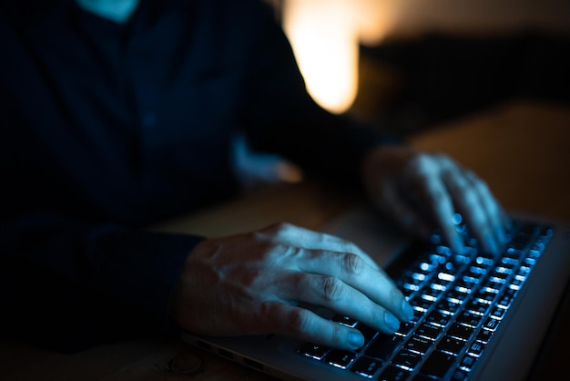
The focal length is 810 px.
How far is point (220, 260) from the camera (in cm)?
51.6
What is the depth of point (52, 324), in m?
0.51
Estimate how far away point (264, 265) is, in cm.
50.3
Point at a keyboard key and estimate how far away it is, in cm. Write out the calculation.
Pixel: (384, 346)
Opposite edges: (366, 355), (401, 336)
Apparent span = √((401 - 366)² + (355 - 336)²) = 40 px
Real span ≈ 2.3 cm
Distance from the camera = focal length × real span / apparent span = 810 × 2.3 / 40 = 46.6 cm
